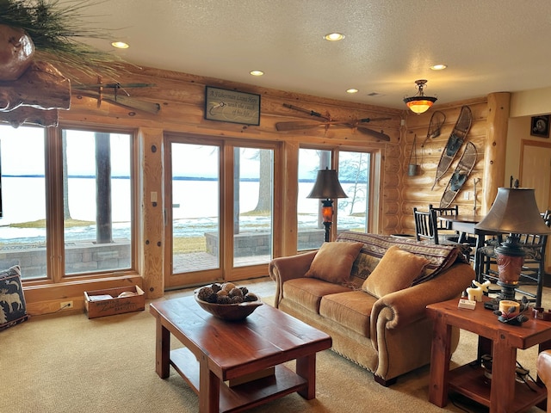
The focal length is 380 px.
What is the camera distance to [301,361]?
2.46 meters

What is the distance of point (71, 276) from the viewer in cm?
412

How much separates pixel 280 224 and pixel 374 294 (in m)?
2.66

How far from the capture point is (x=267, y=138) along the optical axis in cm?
519

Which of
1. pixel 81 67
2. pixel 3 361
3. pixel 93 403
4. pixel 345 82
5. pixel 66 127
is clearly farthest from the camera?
pixel 345 82

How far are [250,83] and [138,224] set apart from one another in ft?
7.46

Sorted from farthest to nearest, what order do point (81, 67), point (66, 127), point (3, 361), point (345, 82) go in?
point (345, 82), point (66, 127), point (3, 361), point (81, 67)

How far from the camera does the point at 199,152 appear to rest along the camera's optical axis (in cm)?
486

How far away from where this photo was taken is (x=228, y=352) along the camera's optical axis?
1995mm

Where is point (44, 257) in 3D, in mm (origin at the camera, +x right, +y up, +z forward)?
(-2443, -541, 4000)

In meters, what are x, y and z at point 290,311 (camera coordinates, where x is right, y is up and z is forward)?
(0.14, -0.98, 3.52)

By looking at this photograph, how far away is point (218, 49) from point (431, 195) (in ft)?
13.8

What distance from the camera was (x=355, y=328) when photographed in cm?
268

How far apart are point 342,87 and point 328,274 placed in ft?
9.05

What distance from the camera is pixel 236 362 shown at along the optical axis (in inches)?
74.2

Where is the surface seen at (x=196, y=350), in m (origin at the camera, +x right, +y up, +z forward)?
(-0.43, -0.79, 2.06)

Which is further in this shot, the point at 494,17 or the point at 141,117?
the point at 141,117

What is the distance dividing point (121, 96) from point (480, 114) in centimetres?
484

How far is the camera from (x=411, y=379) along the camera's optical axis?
8.77ft

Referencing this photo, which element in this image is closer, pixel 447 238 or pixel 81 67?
pixel 81 67

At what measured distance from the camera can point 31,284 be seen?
3.89 meters

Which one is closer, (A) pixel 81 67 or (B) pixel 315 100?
(A) pixel 81 67

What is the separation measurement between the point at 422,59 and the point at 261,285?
10.7ft
